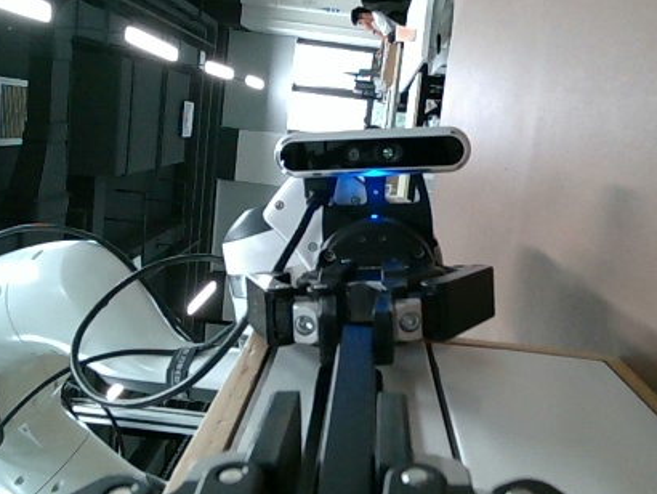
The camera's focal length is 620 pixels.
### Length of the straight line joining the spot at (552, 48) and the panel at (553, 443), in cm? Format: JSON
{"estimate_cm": 41.3}

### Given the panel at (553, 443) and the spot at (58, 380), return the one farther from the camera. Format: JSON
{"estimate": "spot at (58, 380)"}

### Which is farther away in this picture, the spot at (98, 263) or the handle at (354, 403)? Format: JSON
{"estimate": "spot at (98, 263)"}

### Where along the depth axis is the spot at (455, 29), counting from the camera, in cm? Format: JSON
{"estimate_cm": 125.0}

